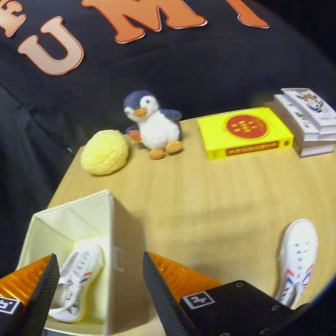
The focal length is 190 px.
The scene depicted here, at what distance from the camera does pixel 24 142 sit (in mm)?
800

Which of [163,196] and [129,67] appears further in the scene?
[129,67]

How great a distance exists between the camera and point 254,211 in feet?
1.208

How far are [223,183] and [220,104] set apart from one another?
1.460 feet

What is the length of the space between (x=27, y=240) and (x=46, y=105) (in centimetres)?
87.8

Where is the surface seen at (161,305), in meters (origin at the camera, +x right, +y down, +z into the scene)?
(0.007, 0.089, 0.081)

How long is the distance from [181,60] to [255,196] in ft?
1.873

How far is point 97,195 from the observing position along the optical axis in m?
0.291

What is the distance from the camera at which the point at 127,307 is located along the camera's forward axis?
0.181 meters

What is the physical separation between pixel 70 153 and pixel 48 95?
44.6 cm

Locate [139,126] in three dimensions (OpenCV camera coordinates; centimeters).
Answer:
(-8.3, -14.8, 57.1)

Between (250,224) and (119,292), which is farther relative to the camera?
(250,224)

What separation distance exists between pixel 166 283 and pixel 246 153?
46.7 cm

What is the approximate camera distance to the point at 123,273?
0.687 ft

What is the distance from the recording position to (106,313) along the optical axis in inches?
5.40

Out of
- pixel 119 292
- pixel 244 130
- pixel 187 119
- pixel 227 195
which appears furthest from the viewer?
pixel 187 119

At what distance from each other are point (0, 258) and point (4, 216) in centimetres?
28.6

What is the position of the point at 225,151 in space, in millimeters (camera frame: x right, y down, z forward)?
(158, -52, 490)

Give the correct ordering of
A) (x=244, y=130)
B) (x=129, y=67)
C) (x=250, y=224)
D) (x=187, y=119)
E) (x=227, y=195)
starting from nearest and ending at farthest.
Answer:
(x=250, y=224), (x=227, y=195), (x=244, y=130), (x=129, y=67), (x=187, y=119)

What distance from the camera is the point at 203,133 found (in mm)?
553

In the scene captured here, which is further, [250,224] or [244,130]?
[244,130]

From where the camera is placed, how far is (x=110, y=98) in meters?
0.768

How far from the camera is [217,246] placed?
1.088 feet
